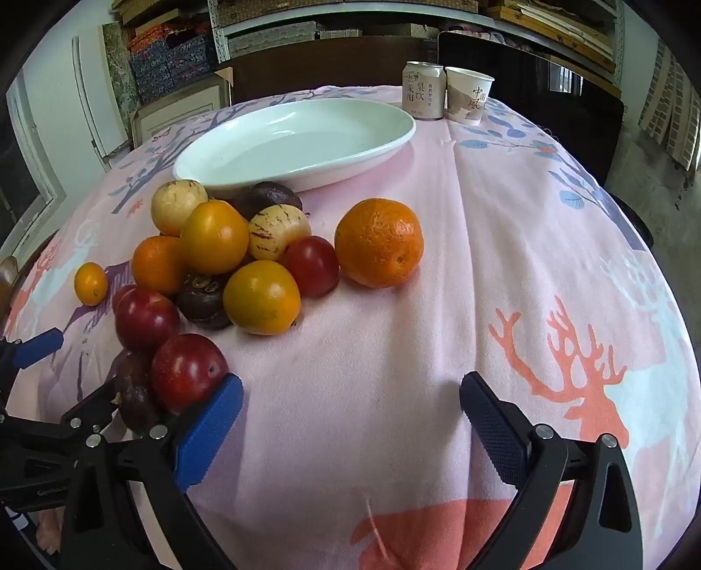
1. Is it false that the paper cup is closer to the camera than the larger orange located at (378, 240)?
yes
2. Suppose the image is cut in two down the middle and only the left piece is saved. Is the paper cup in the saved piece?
no
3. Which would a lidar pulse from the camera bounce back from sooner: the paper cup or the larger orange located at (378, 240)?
the larger orange
